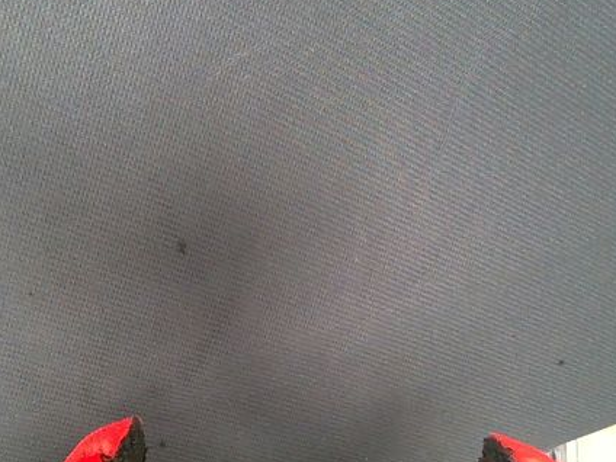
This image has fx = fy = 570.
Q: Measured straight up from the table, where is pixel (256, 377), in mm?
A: 0 millimeters
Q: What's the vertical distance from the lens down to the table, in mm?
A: 116 millimeters
